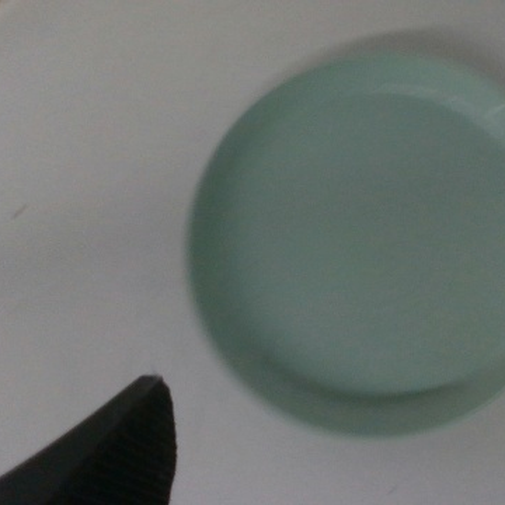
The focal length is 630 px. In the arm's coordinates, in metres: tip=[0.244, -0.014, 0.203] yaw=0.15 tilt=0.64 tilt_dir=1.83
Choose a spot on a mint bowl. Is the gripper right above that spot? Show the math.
Mint bowl: pixel (382, 241)
Spot straight below the gripper: (375, 434)
Gap right in the image ≈ 0.006 m
Gap up in the image ≈ 0.094 m
Image right, in the arm's axes = (cos(yaw), sin(yaw)) = (cos(0.15), sin(0.15)) = (0.989, 0.149)
Image up, in the arm's axes = (-sin(yaw), cos(yaw)) = (-0.149, 0.989)
Move = gap right × image right + gap up × image up = 0.006 × (0.989, 0.149) + 0.094 × (-0.149, 0.989) = (-0.008, 0.094) m
New position = tip + move = (0.244, -0.014) + (-0.008, 0.094) = (0.236, 0.080) m
Distance to move = √((-0.008)² + 0.094²) = 0.094 m
Lined up (within 0.02 m)? 0.094 ≥ 0.02, so no
